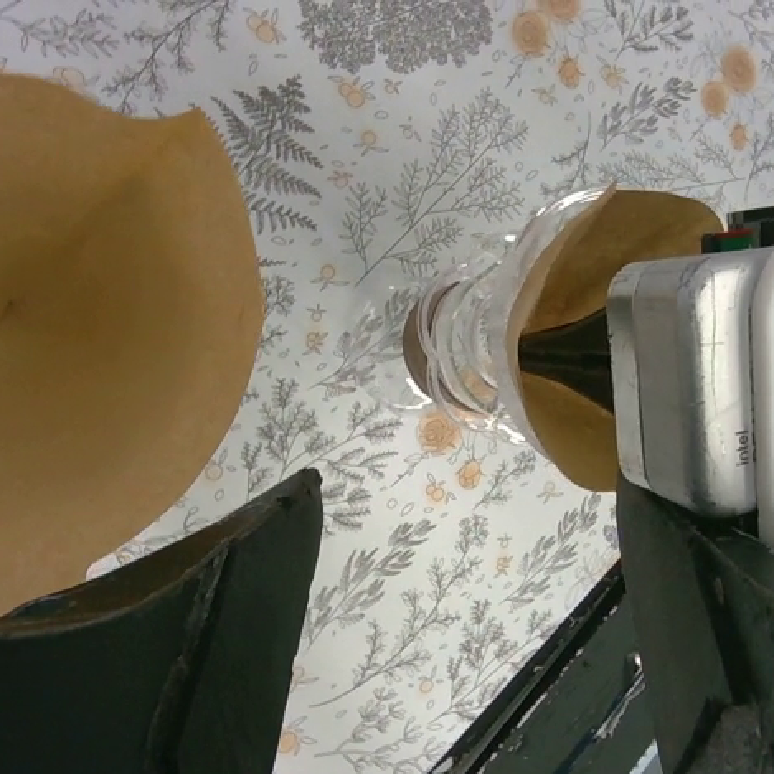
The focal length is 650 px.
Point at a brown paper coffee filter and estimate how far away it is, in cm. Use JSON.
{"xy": [99, 301], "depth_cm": 17.1}
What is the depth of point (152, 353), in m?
0.163
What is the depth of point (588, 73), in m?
0.470
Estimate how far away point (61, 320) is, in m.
0.174
